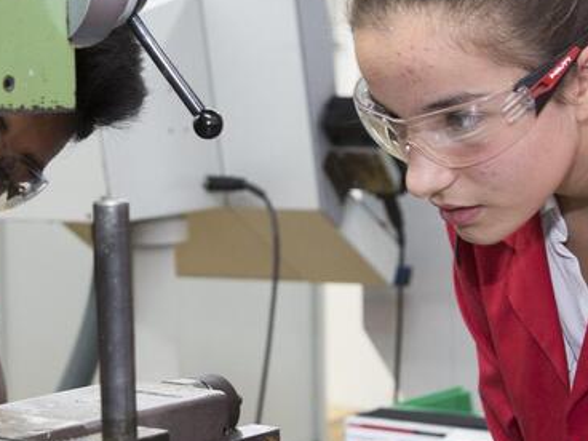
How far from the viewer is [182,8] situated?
255cm

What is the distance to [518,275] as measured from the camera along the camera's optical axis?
148 cm

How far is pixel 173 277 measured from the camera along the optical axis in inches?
115

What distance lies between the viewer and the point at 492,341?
1.53 metres

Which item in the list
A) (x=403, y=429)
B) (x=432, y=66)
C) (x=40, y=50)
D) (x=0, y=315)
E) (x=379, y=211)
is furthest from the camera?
(x=0, y=315)

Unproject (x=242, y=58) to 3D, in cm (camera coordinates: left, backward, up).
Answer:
(8, -257, 26)

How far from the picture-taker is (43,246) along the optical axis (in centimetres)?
423

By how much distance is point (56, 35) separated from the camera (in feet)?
3.37

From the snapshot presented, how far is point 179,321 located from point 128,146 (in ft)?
2.51

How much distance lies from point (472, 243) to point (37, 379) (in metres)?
3.01

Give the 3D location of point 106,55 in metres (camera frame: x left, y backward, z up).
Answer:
(0.18, -1.50, 0.16)

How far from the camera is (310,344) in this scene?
14.5 feet

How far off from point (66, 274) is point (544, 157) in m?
3.00

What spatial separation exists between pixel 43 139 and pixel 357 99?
0.92 feet

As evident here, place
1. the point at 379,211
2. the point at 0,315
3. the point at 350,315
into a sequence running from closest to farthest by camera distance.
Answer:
the point at 379,211 < the point at 0,315 < the point at 350,315

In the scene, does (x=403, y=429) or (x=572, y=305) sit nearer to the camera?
(x=572, y=305)

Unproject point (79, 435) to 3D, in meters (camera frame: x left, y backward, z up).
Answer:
(0.14, -1.04, -0.14)

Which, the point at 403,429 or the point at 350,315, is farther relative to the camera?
the point at 350,315

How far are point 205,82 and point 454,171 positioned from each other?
4.21 feet

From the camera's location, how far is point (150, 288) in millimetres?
2972

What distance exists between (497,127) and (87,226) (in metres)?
1.36

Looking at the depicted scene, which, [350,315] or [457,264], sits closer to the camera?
[457,264]

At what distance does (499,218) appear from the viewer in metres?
1.39
